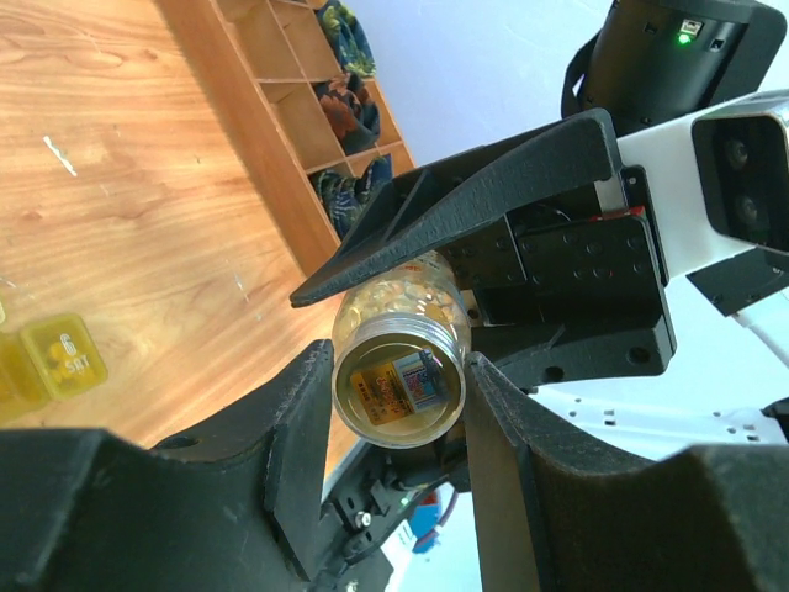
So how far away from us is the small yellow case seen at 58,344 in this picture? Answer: 9.4 in.
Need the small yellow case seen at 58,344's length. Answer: 1.6 in.
